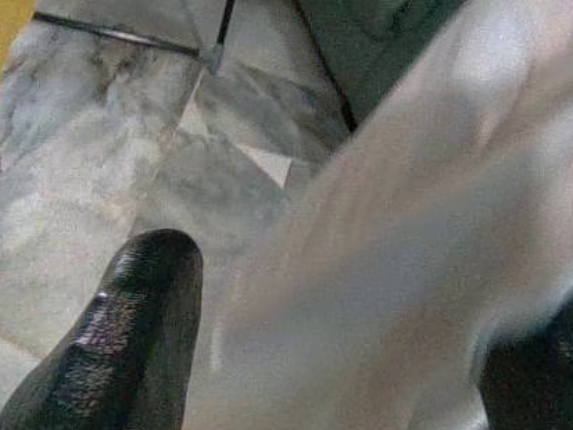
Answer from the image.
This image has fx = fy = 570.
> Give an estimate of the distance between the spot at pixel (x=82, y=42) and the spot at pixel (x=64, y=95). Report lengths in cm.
About 16.9 cm.
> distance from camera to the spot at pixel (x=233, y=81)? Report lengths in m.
Roughly 1.284 m.
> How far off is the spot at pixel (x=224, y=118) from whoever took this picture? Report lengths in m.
The depth is 1.188 m.
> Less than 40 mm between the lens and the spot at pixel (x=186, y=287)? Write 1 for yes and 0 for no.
0
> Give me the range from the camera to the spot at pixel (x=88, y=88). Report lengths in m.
The spot at pixel (x=88, y=88) sits about 1.063 m away.
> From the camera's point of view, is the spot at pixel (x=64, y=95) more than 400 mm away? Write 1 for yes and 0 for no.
1
